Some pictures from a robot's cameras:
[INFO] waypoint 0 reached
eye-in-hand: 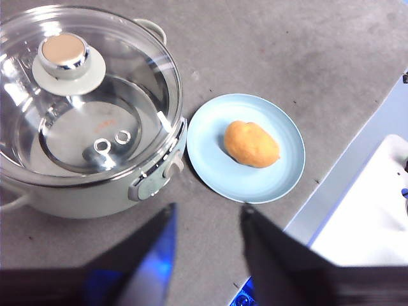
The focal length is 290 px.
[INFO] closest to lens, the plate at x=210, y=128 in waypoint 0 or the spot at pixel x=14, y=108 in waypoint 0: the spot at pixel x=14, y=108 in waypoint 0
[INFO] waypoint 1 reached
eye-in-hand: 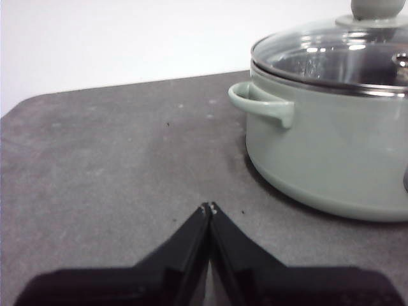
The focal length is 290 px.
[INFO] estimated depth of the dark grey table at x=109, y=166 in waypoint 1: 40.5 cm
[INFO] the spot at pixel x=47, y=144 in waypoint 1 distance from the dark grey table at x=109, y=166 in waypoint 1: 14.7 cm
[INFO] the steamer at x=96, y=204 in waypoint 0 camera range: 33.4 cm
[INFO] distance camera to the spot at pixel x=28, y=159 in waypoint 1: 43.8 cm
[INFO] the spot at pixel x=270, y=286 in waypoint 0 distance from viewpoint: 9.0 cm
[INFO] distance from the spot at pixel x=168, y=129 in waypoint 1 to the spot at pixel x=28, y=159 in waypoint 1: 21.6 cm
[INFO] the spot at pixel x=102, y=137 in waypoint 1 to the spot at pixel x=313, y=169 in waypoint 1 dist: 35.8 cm
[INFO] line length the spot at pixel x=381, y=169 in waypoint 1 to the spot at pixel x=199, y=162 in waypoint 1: 22.4 cm
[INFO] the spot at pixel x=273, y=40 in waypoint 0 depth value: 62.0 cm
